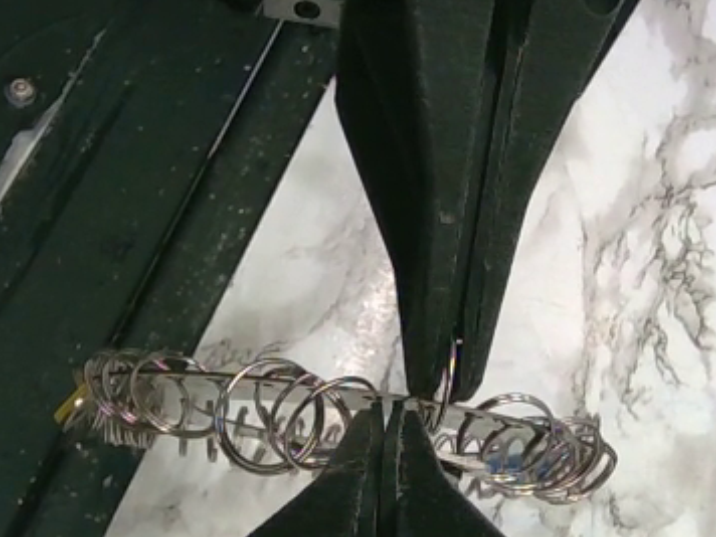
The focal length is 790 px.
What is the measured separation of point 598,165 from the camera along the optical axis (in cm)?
40.4

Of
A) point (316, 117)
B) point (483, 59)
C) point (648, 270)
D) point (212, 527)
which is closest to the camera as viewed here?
point (483, 59)

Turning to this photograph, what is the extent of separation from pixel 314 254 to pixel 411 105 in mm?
211

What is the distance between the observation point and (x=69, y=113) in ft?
1.115

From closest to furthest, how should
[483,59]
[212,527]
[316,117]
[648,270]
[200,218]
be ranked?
[483,59]
[212,527]
[200,218]
[316,117]
[648,270]

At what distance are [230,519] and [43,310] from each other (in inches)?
4.32

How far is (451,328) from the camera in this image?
5.92 inches

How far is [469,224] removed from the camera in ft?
0.473

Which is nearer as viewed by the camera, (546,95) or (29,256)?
(546,95)

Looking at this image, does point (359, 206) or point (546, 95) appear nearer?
point (546, 95)

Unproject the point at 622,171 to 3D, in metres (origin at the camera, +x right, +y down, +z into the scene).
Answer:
(0.138, -0.050, 0.406)

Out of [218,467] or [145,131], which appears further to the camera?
[145,131]

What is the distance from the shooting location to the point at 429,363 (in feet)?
0.494

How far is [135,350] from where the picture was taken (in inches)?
12.61

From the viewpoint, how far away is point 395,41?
0.149 metres

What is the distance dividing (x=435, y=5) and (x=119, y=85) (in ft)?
0.821

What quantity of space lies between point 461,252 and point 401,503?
6.0 centimetres

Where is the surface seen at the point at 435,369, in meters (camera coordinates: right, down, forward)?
(0.015, 0.019, 0.151)

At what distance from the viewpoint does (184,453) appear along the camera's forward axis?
0.315 meters

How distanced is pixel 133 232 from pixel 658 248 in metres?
0.256

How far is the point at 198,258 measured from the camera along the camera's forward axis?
34.1 centimetres

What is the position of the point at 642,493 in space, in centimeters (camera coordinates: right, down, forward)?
(13.5, 10.7, 35.9)

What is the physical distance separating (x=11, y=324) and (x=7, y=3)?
0.136 meters
